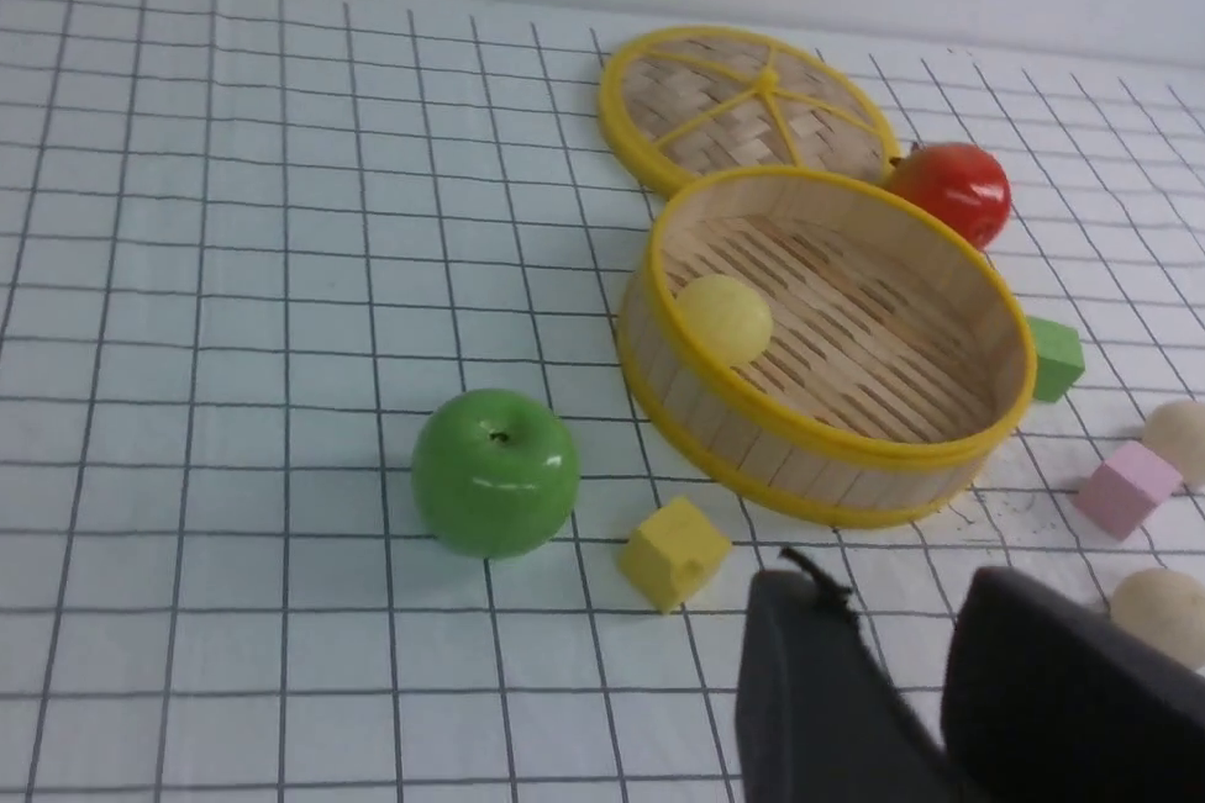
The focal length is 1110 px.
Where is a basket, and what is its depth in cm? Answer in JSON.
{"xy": [774, 459], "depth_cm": 56.4}
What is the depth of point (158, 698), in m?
0.47
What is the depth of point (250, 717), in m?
0.47
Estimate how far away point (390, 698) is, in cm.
48.2
